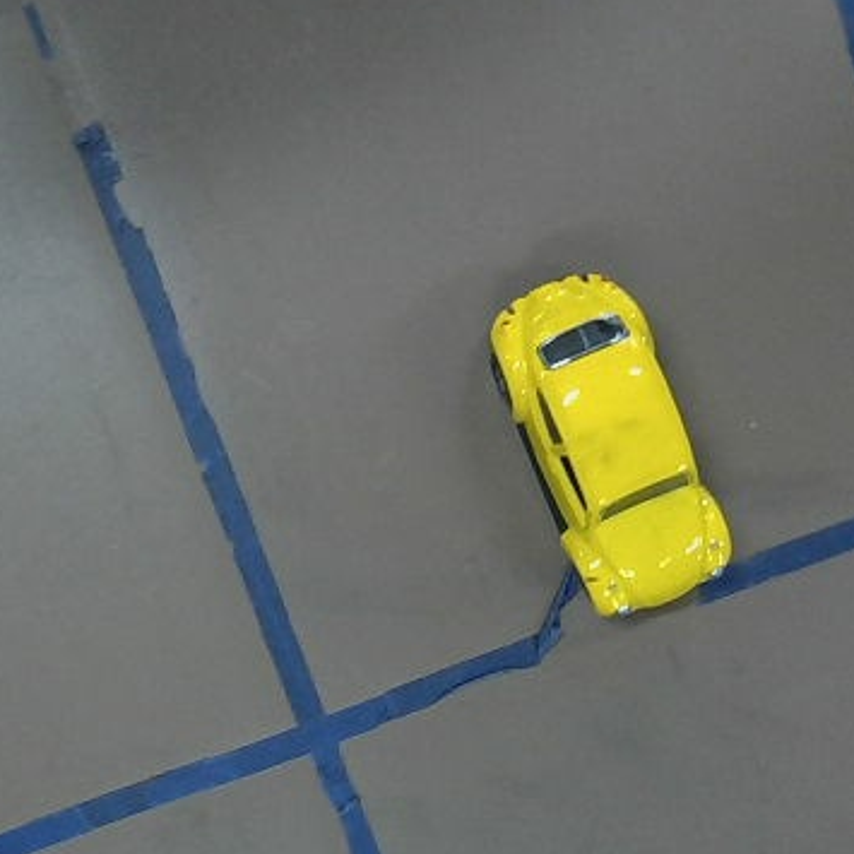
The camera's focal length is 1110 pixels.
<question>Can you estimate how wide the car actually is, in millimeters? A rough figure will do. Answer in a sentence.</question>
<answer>I'd put it at 48 millimetres.</answer>
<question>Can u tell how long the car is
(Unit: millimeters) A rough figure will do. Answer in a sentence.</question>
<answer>It comes to about 106 millimetres.</answer>
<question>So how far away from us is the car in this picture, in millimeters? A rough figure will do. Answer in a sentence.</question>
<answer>That's 328 millimetres.</answer>
